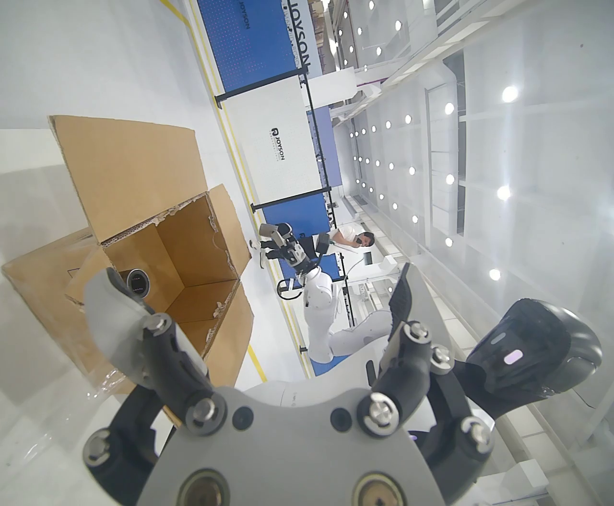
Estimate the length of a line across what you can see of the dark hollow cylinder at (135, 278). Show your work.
Real span: about 5.0 cm
Endpoints: (130, 269), (146, 295)
Apparent span = sqrt((146 - 130)^2 + (295 - 269)^2) = 31 px
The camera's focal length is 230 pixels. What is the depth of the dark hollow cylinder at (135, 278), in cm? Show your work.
Distance = focal length * real span / apparent span = 230 * 5.0 / 31 = 37.1 cm
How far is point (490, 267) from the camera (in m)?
5.168
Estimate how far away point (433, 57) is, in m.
4.833
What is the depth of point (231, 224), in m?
0.597
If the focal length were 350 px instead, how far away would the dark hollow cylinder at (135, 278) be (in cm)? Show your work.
Distance = focal length * real span / apparent span = 350 * 5.0 / 31 = 56.5 cm
